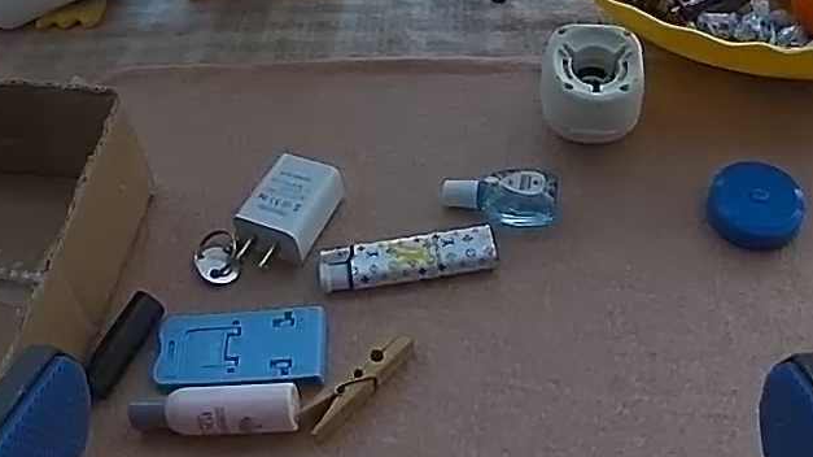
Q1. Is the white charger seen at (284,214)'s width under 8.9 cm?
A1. Yep.

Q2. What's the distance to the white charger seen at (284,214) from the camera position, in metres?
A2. Depth: 0.371 m.

